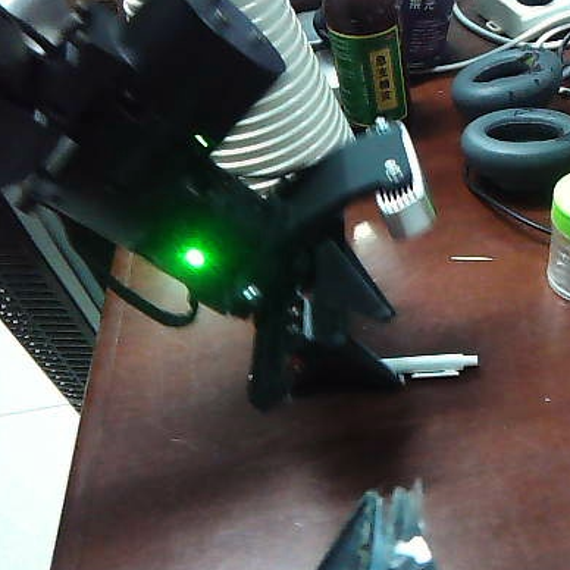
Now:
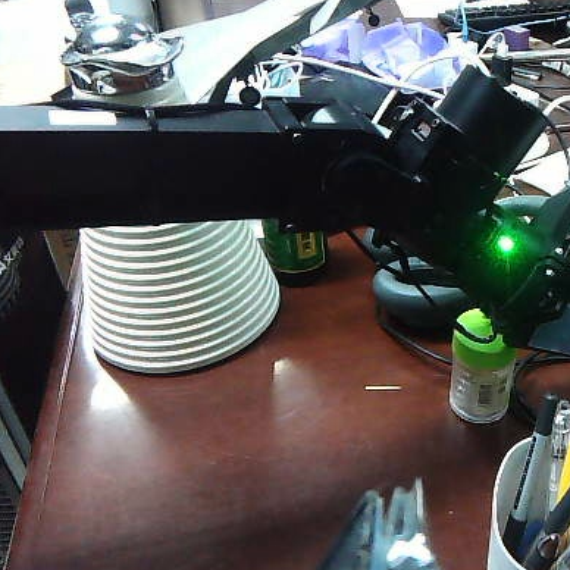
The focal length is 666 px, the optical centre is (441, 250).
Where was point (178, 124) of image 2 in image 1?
moved
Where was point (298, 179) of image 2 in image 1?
moved
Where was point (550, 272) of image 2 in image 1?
moved
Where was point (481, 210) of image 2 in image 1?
moved
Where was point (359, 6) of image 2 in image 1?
out of view
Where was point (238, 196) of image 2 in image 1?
moved
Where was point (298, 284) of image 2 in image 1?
hidden
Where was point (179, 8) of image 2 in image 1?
out of view
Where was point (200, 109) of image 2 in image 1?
moved
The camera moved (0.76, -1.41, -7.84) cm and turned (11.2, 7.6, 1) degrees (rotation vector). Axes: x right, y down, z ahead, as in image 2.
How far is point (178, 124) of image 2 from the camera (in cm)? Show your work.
In image 1: it moved, so can't triangulate
Depth by eye ≈ 31.5 cm
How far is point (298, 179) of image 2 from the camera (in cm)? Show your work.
In image 1: it moved, so can't triangulate
Depth by eye ≈ 34.4 cm
